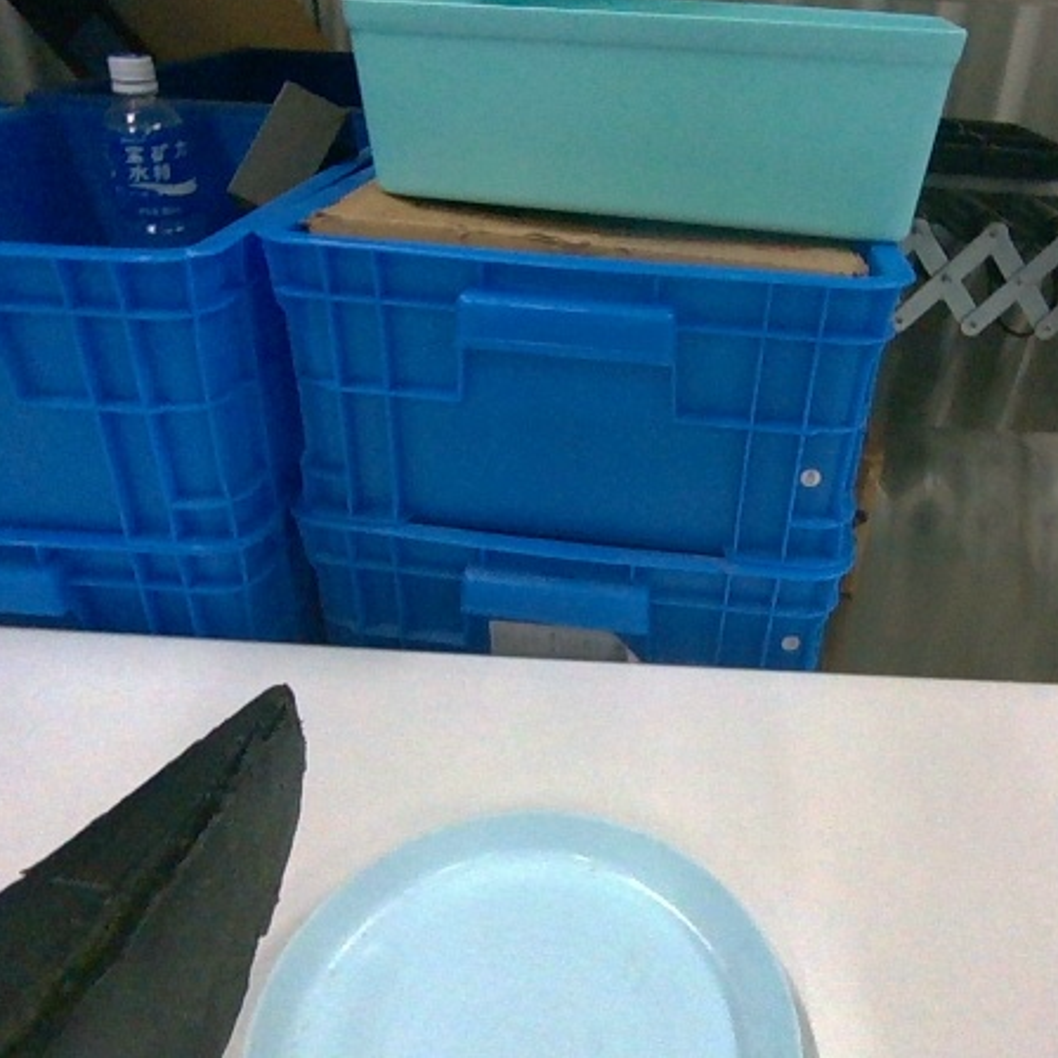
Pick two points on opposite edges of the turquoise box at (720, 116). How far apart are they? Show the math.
True size: about 29.9 cm
Endpoints: (363, 91), (935, 131)
Size in pixels = sqrt((935 - 363)^2 + (131 - 91)^2) = 573 px
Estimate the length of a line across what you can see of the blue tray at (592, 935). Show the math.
True size: about 17.6 cm
Endpoints: (294, 935), (761, 935)
Size in pixels = 761 - 294 = 467 px
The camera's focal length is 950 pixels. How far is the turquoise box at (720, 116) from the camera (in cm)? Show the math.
Depth = focal length * true size / size in pixels = 950 * 29.9 / 573 = 49.6 cm
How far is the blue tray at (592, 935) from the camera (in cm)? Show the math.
Depth = focal length * true size / size in pixels = 950 * 17.6 / 467 = 35.8 cm
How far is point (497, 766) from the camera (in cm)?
44.6
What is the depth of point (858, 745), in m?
0.468
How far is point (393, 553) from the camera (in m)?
0.532
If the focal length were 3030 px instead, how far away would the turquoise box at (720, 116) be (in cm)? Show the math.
Depth = focal length * true size / size in pixels = 3030 * 29.9 / 573 = 158.1 cm
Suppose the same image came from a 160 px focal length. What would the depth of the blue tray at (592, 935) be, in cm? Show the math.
Depth = focal length * true size / size in pixels = 160 * 17.6 / 467 = 6.0 cm
